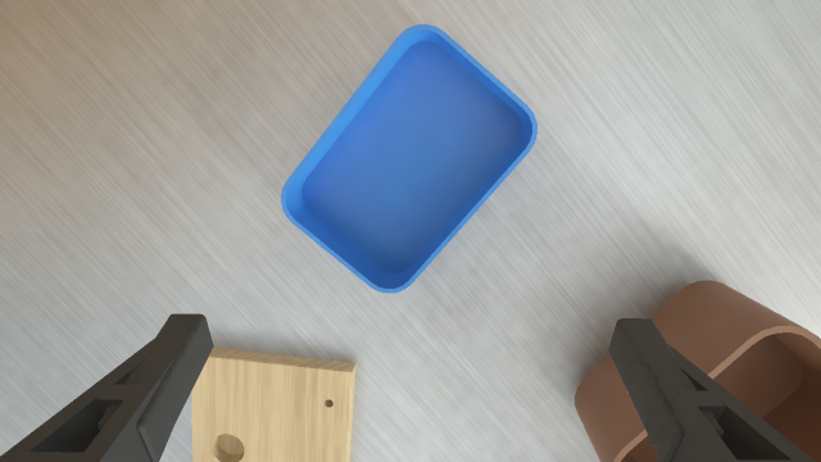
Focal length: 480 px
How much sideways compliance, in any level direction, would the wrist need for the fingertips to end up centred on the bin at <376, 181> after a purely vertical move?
~1 in

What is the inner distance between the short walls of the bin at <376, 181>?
~3 in

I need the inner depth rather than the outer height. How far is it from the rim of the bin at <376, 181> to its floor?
~1 in

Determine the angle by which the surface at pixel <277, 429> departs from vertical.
~90°

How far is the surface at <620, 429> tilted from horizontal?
~90°

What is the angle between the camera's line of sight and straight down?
~12°

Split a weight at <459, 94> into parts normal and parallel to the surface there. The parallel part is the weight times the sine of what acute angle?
~0°

